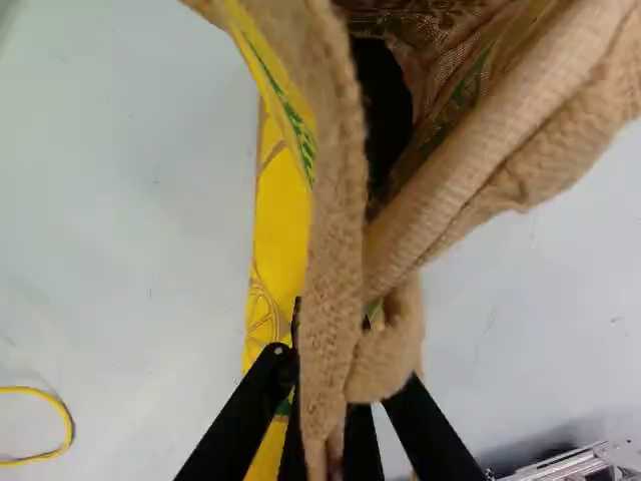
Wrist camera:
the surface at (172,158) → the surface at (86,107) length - 14 cm
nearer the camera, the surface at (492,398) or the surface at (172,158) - the surface at (172,158)
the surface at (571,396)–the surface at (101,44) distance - 87 cm
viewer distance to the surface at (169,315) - 38 cm
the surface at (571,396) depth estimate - 38 cm
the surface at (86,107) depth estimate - 31 cm
